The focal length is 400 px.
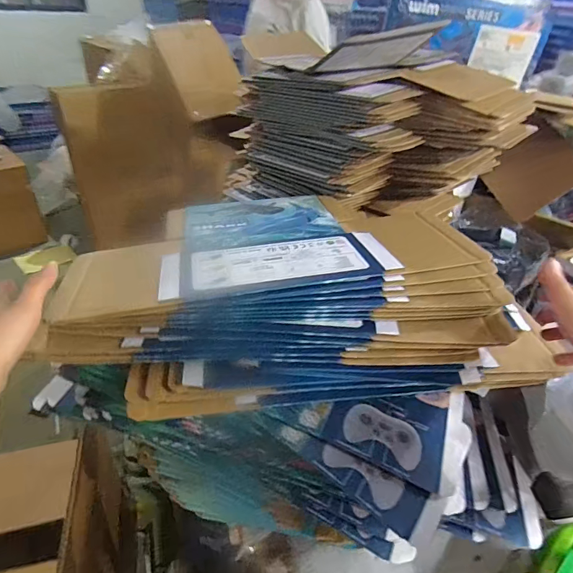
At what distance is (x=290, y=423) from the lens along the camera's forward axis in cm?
38.8

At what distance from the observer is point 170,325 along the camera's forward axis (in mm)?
392

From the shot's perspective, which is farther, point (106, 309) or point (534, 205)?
point (534, 205)

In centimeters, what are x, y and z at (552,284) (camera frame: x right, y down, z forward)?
(23.1, -0.2, 35.1)

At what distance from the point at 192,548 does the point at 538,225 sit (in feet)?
3.971

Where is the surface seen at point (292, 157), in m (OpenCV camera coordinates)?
(0.009, -0.214, 0.659)

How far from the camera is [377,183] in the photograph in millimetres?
648

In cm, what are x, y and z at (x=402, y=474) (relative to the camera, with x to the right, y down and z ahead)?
(10.5, 17.1, 36.6)

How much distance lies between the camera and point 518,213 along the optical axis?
0.883 meters

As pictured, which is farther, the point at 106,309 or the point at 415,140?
the point at 415,140

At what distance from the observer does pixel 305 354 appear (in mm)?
378

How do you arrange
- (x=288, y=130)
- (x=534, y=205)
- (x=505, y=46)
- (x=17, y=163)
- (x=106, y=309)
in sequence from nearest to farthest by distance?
1. (x=106, y=309)
2. (x=288, y=130)
3. (x=505, y=46)
4. (x=534, y=205)
5. (x=17, y=163)

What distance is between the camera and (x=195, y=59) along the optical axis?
1.494m

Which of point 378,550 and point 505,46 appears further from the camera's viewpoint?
point 505,46

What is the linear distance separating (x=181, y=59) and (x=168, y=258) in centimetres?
136.2

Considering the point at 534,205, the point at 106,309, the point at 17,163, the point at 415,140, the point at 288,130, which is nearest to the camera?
the point at 106,309

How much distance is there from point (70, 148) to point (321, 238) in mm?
2007

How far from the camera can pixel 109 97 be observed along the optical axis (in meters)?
1.905

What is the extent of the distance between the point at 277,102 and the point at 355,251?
1.106 ft

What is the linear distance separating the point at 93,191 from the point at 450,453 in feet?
7.274

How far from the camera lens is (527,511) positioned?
41.8 centimetres

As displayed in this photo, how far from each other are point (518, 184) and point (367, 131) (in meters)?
0.485

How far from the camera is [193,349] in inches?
15.37
